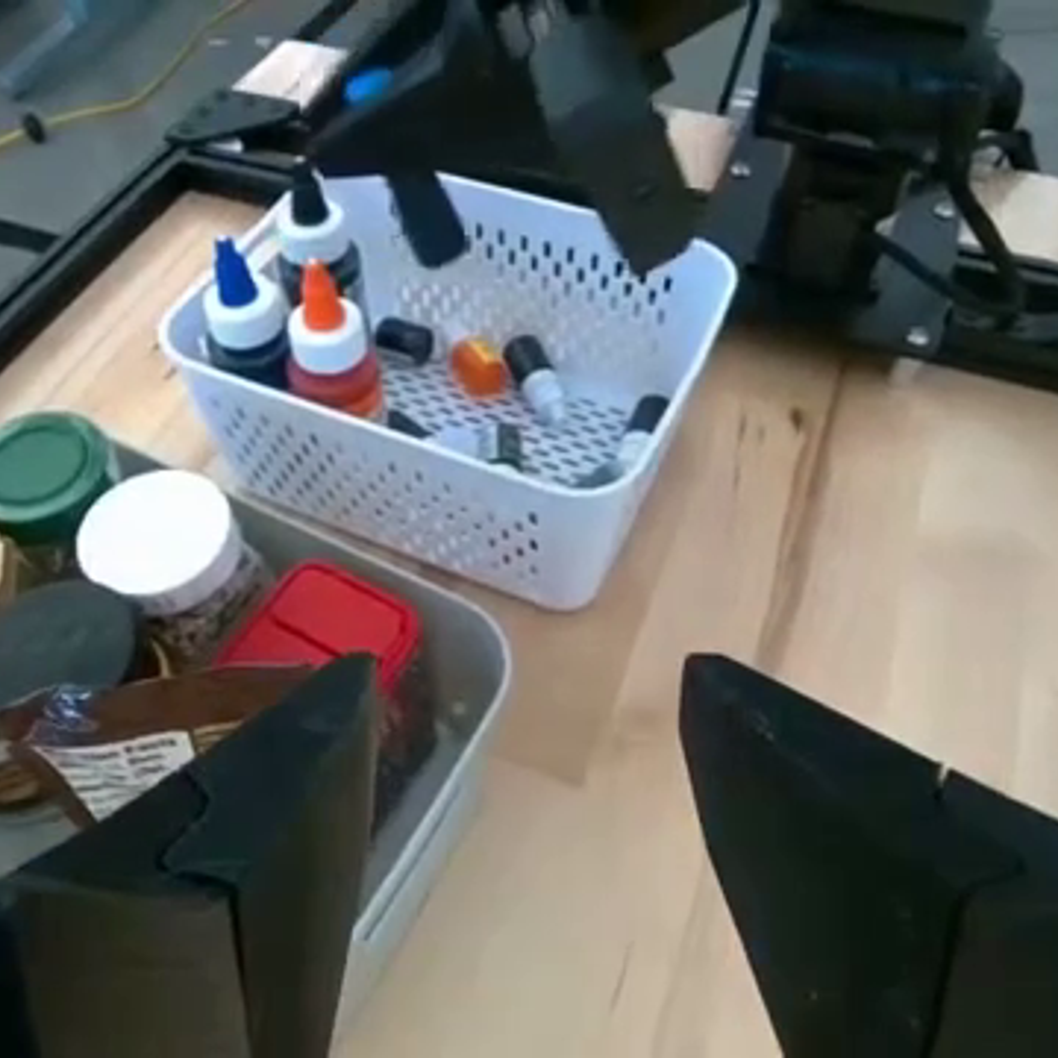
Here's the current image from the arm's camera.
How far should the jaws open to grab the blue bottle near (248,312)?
about 2.9 cm
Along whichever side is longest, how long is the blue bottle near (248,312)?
about 4.5 cm
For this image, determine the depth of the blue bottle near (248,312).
about 34.8 cm
